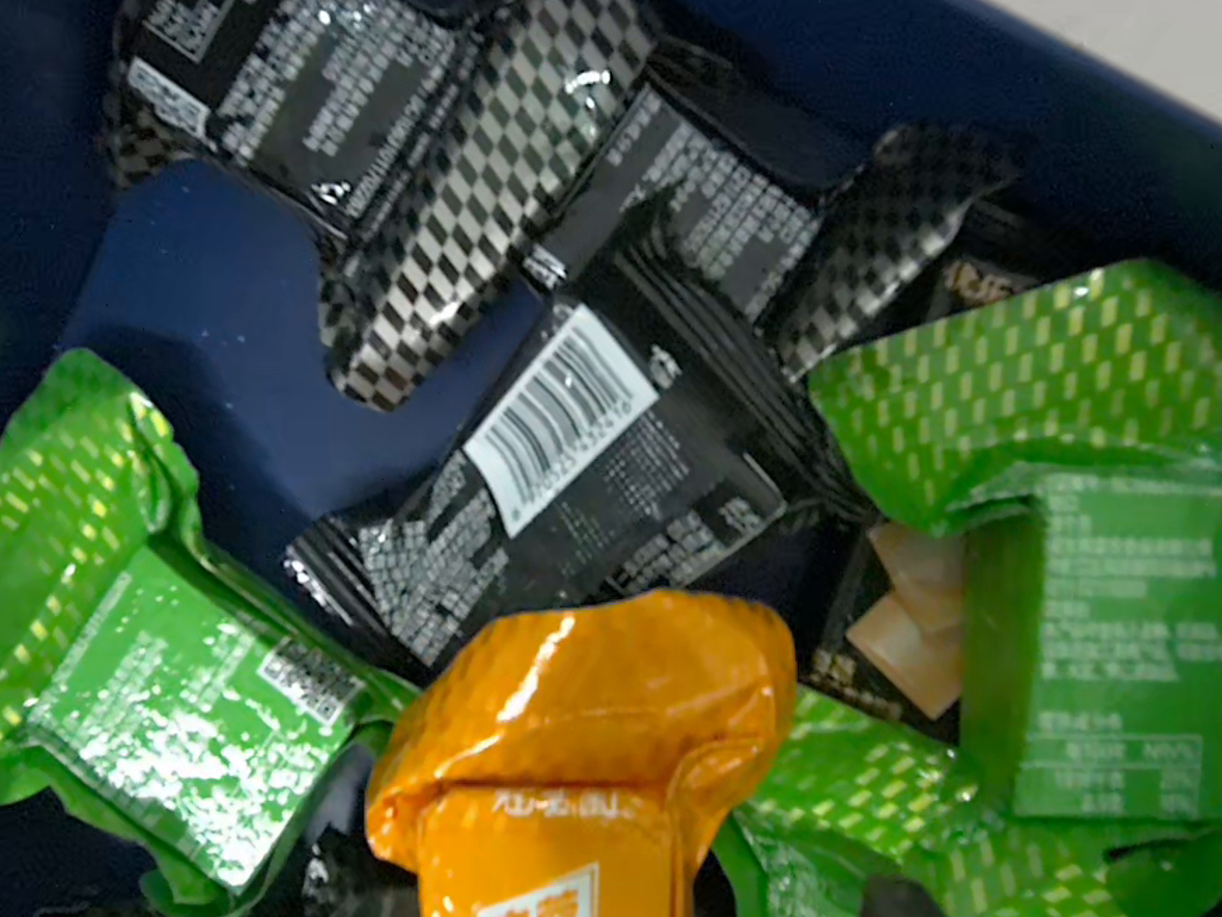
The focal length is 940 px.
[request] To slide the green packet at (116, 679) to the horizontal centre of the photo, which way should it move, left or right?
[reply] Right
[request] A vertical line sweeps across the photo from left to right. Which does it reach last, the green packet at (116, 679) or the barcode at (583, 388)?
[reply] The barcode
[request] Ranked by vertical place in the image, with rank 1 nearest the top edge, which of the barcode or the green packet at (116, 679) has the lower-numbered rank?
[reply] The barcode
